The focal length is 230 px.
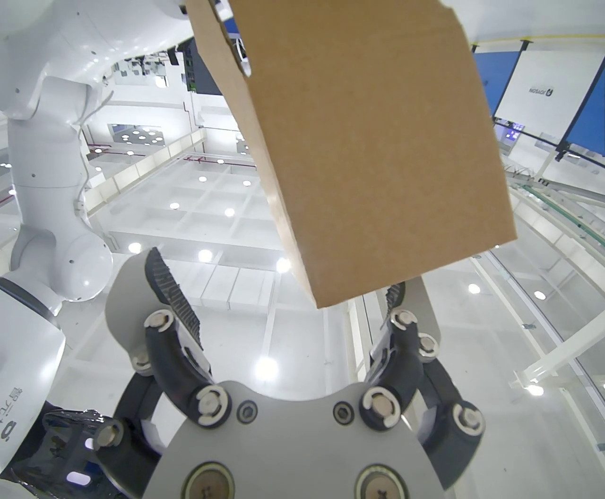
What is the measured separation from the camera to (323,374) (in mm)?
3900

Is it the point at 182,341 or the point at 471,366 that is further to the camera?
the point at 471,366

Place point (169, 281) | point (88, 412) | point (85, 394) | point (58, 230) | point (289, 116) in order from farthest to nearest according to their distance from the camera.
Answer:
point (85, 394)
point (88, 412)
point (58, 230)
point (169, 281)
point (289, 116)

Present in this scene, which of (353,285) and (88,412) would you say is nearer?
(353,285)

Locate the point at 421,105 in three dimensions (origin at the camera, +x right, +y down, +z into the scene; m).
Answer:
(0.043, -0.051, 0.073)

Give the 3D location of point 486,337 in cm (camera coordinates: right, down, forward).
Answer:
(304.3, 129.4, 343.1)

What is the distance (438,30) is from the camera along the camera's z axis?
0.221 feet

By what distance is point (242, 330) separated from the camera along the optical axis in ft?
14.717

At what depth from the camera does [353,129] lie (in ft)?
0.246

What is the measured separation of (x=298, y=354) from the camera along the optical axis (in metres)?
4.127

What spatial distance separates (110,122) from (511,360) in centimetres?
1084.7

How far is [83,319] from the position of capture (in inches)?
175.40

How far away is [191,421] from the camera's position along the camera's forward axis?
5.8 cm

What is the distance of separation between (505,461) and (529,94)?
14.901 ft

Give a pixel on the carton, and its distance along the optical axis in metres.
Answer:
(368,141), 0.076 metres

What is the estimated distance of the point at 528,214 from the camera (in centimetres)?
440.5

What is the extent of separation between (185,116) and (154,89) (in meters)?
0.984

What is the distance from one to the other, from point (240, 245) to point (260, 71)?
6113 mm
